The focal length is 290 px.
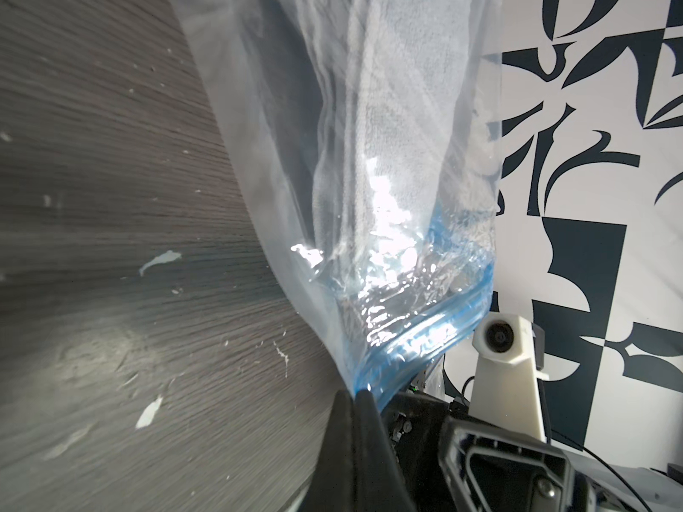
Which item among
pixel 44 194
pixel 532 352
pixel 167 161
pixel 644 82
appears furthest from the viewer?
pixel 644 82

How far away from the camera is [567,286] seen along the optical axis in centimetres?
56.8

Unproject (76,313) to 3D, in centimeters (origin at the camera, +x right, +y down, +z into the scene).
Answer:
(-8.7, 1.8, 9.7)

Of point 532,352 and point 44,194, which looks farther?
point 532,352

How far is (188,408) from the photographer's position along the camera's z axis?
0.138 m

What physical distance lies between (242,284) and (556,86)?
2.396 feet

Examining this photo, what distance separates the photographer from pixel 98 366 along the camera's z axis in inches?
4.12

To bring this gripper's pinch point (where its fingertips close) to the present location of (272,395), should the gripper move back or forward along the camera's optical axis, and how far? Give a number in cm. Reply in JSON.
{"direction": "forward", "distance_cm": 9.1}

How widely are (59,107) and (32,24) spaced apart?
1.9cm

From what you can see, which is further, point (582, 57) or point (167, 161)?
point (582, 57)

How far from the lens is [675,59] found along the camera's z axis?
0.475m

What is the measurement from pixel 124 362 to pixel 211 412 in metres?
0.056

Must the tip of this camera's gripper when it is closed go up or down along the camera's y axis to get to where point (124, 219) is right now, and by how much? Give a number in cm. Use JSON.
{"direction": "up", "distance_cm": 6.0}

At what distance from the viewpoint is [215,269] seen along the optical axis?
0.452 feet

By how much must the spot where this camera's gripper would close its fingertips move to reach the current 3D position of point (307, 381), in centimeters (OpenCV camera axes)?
(-2.8, 4.1, 12.5)

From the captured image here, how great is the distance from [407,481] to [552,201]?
0.616 metres

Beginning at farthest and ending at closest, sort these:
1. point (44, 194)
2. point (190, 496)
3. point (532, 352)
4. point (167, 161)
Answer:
point (532, 352), point (190, 496), point (167, 161), point (44, 194)

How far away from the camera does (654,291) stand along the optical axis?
50.1 cm

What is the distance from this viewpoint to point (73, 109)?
8.7cm

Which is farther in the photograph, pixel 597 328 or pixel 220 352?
pixel 597 328

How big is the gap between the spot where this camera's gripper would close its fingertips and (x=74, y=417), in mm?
93

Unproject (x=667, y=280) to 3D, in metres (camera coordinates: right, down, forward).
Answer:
(0.575, 0.041, 0.491)

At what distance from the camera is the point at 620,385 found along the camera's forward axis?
530 mm

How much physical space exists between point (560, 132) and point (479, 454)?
2.173ft

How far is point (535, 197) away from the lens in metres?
0.594

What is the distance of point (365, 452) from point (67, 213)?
109mm

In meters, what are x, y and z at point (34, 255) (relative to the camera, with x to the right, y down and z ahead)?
(-0.090, 0.000, 0.086)
